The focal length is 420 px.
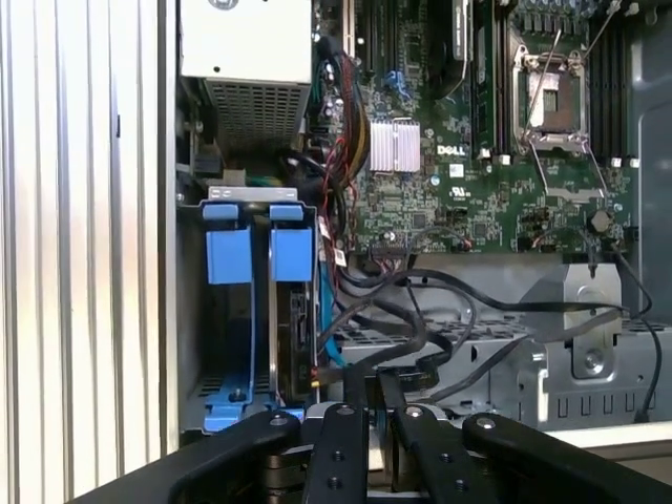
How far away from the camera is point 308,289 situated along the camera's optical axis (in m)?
0.219

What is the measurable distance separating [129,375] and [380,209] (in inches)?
9.93

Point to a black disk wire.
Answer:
[421,375]

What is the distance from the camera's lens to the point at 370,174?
357 mm

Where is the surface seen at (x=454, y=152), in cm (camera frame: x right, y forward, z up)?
(10.7, 37.2, 9.4)

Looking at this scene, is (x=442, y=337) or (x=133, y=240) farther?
(x=133, y=240)

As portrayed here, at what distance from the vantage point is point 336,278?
357 millimetres

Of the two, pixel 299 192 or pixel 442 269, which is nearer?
pixel 299 192

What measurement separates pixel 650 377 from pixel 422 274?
18.9 cm

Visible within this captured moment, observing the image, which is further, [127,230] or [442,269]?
[442,269]

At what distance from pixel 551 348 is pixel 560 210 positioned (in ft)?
0.510

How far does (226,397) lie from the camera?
23.5 centimetres

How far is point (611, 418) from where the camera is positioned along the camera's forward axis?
1.010 feet

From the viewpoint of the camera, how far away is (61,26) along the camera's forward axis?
0.334m

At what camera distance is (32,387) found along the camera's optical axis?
0.327 metres

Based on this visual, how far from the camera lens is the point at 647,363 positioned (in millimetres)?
314

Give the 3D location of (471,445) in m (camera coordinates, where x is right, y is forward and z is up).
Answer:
(0.033, 0.098, -0.045)

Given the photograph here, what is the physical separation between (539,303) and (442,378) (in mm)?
100
